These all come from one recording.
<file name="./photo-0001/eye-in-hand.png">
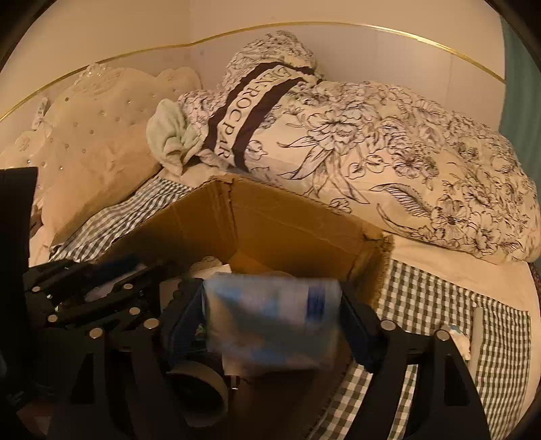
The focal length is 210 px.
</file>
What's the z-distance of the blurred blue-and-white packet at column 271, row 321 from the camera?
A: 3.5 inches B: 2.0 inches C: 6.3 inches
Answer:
A
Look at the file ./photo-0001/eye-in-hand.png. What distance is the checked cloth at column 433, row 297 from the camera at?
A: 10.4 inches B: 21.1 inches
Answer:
A
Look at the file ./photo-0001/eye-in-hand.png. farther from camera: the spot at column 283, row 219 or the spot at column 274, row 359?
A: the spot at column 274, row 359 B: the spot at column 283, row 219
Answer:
B
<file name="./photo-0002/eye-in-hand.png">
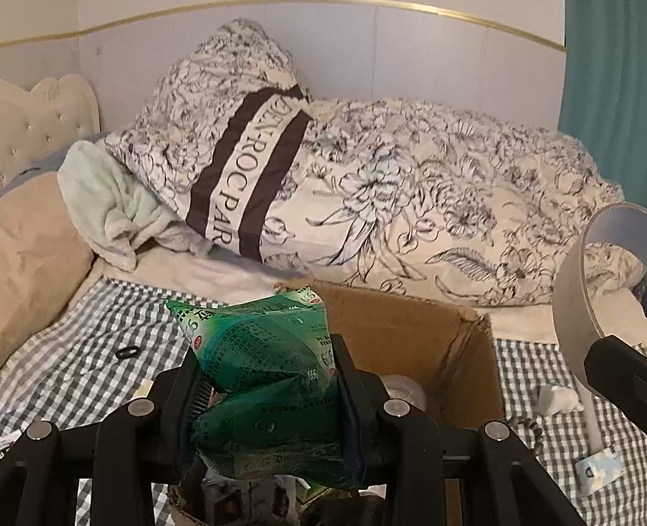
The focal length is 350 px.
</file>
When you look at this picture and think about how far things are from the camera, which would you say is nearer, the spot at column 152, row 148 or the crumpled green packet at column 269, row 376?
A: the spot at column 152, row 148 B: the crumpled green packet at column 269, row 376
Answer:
B
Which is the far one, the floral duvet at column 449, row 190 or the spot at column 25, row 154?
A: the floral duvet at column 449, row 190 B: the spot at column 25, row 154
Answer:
B
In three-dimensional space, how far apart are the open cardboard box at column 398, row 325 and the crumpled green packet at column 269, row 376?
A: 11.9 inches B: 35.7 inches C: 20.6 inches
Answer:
A
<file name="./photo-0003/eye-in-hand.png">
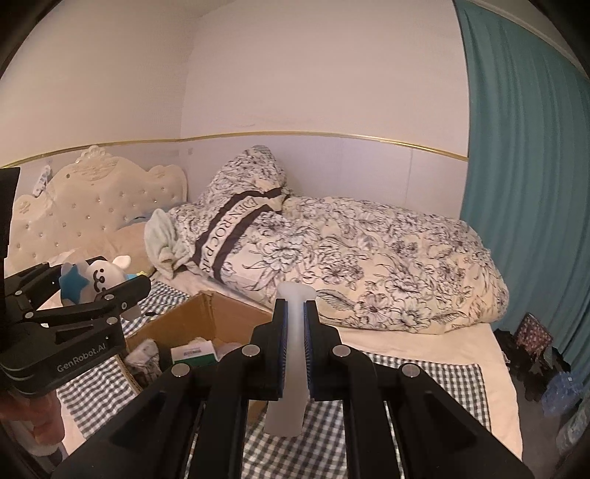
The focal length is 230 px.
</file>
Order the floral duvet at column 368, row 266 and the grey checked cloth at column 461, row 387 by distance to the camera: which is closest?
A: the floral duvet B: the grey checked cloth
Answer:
B
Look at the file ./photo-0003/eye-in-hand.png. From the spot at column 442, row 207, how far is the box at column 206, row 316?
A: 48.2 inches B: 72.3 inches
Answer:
A
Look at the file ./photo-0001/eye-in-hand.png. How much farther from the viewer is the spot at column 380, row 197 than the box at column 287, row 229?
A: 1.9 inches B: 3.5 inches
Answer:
B
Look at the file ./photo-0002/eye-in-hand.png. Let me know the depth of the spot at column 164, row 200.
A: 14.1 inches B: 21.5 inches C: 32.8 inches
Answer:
B
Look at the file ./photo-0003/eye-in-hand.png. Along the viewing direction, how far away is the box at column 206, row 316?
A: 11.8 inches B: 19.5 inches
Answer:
B
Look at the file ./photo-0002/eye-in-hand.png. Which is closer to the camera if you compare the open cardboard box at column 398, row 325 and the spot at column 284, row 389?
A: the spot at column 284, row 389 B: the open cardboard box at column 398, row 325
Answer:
A
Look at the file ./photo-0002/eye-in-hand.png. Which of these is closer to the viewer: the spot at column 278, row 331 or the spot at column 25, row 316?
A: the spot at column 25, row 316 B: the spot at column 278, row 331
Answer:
B
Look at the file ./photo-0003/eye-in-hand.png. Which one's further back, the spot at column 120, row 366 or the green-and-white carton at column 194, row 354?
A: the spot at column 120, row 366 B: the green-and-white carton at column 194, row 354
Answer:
B
